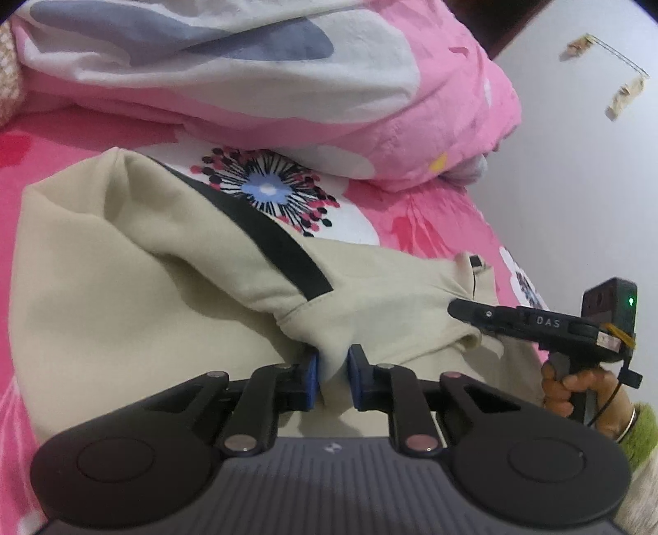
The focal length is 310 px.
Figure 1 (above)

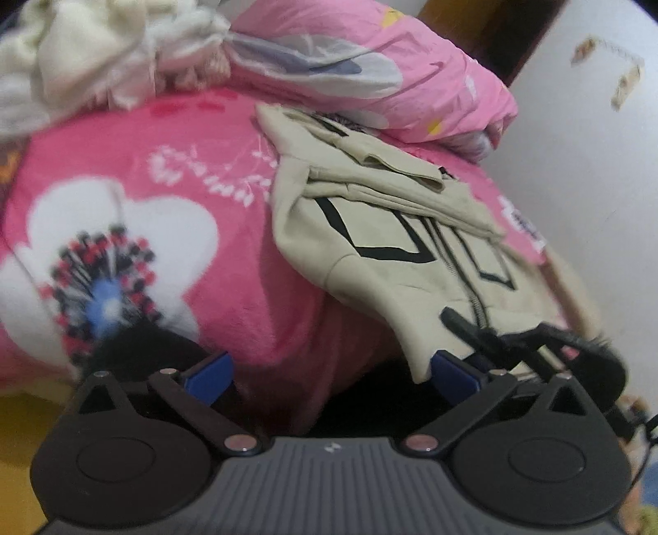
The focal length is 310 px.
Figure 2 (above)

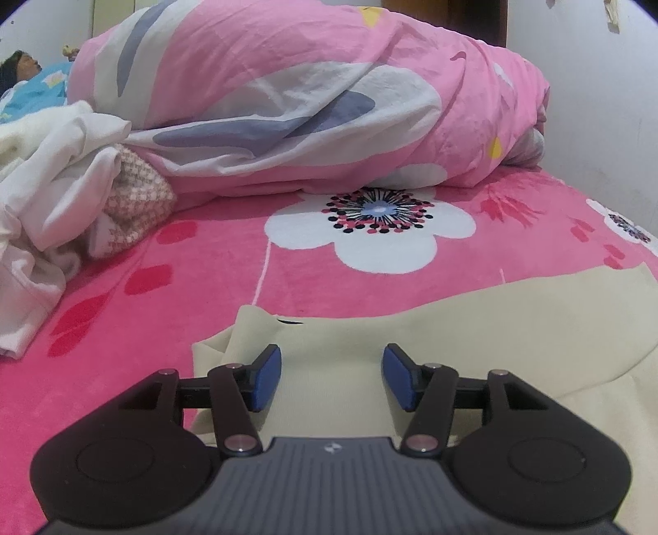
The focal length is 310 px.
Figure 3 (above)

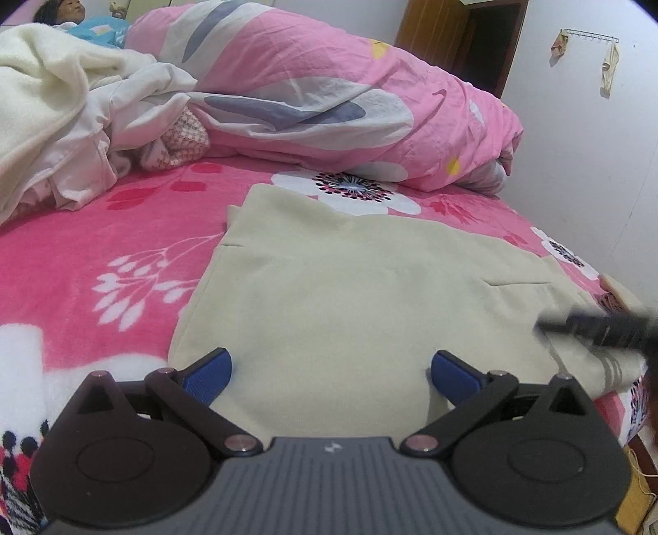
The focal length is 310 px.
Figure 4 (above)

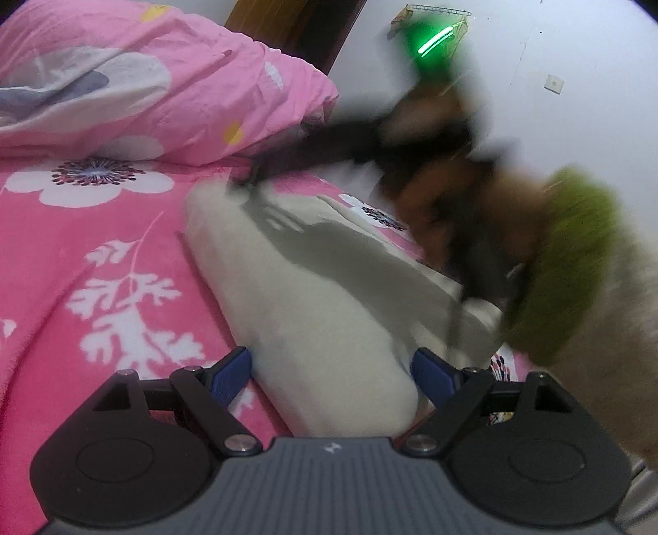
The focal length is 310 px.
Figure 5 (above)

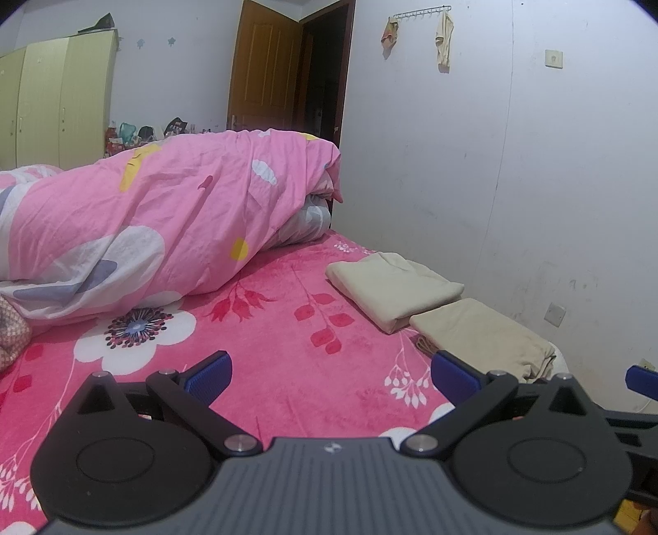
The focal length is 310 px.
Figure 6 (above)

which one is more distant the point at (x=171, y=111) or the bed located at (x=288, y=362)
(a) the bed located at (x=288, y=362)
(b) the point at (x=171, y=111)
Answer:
(b)
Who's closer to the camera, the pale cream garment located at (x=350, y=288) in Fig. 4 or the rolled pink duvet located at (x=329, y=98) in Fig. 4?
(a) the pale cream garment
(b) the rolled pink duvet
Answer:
(a)
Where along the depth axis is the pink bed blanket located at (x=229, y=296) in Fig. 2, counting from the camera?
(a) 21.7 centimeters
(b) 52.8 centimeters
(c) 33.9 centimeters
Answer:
(a)
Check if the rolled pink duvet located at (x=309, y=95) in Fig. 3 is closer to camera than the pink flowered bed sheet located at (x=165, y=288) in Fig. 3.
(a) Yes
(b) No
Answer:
(b)
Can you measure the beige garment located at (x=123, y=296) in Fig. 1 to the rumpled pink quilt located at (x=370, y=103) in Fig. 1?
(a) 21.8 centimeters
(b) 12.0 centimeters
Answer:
(a)
